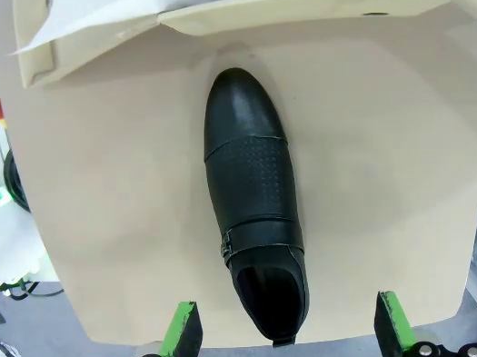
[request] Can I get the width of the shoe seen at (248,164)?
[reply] about 77 mm
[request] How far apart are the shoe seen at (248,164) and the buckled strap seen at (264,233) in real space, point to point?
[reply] about 62 mm
